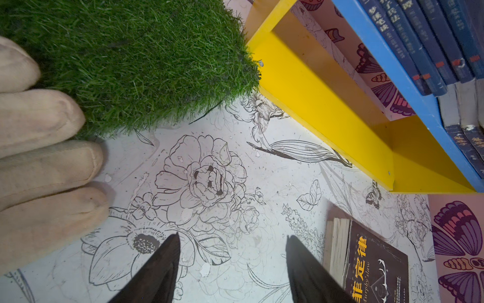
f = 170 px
### If a detector's box slid from the book located at (x=368, y=266) onto the beige glove located at (x=42, y=168) by mistake, did it slide right or left?
Left.

### Assuming grippers parked at each side edge of the image and the closer one picks things up, will the right gripper pick up the beige glove located at (x=42, y=168)?
No.

### Switching sharp focus from the beige glove located at (x=42, y=168) to the book located at (x=368, y=266), should the focus distance move farther or nearer?
Farther.

